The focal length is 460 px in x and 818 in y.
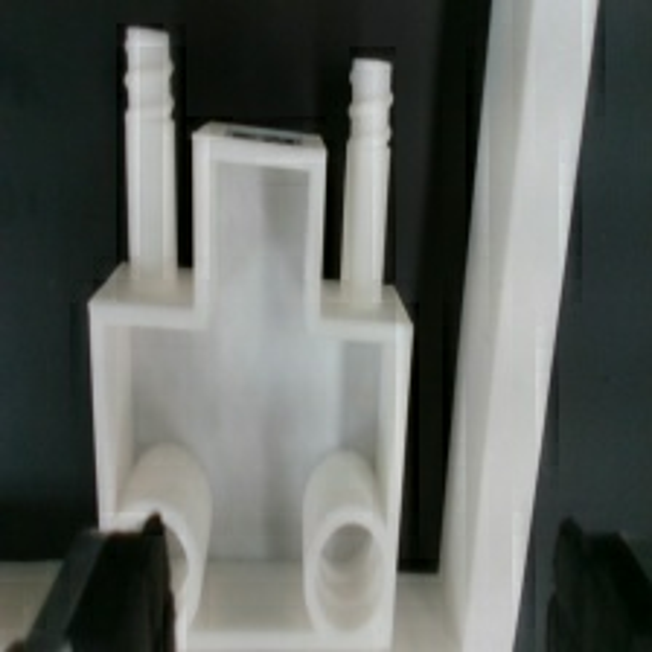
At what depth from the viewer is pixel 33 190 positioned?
0.530 ft

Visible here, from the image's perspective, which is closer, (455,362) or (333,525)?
(333,525)

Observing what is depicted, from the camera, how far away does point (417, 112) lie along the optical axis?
6.70 inches

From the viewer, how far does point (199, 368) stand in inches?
6.99

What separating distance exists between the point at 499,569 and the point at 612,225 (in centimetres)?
9.0

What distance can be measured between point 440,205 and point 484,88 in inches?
1.10

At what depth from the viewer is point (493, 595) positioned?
0.562 feet

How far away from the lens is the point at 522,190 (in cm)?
14.7

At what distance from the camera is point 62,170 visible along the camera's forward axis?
161mm

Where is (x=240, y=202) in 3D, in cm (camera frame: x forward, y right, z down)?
(16.8, -3.3, -2.4)

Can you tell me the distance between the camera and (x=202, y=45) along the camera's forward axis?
15.9 centimetres

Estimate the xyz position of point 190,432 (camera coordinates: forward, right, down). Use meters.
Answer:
(0.181, -0.055, 0.025)

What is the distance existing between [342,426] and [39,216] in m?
0.119

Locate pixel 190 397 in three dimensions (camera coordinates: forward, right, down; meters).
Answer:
(0.179, -0.054, 0.017)

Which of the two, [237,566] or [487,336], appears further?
[237,566]

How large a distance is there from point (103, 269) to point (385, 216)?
103mm

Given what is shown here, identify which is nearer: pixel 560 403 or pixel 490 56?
pixel 490 56

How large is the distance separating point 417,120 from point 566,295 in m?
0.074

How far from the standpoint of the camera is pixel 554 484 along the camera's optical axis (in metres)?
0.201

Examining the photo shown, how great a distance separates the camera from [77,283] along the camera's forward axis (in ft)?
0.553

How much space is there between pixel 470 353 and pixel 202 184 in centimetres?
10.4
